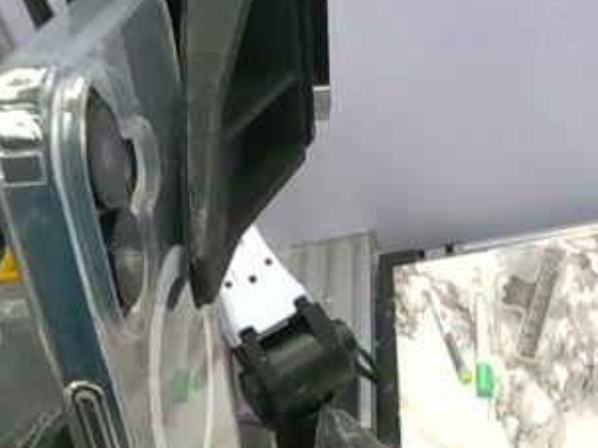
Of the two, the spot at pixel (291, 182) and the spot at pixel (409, 356), which is closest to the camera? -> spot at pixel (409, 356)
What distance is the spot at pixel (439, 372) from the camera at? Use cm. Number only. -> 69.2
I'd like the distance from the camera to the spot at pixel (437, 441). Use cm. Number only. -> 63.0
Please tell me whether the spot at pixel (425, 164) or the spot at pixel (97, 447) is farther from the camera. -> spot at pixel (425, 164)
What depth does the camera see the spot at pixel (423, 322) at? Use cm. Number only. -> 75.1
how far the spot at pixel (97, 447) from the spot at pixel (409, 356)
Use cm. Number only. -> 62.0
Not the pixel distance, the real one: how far is the spot at pixel (423, 322) from the spot at pixel (291, 182)? Use cm. Number only. -> 21.7
